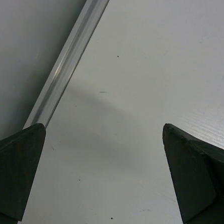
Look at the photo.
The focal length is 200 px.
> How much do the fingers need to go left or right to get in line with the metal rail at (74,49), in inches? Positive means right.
-1.9
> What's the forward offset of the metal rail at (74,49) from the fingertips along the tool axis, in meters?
0.171
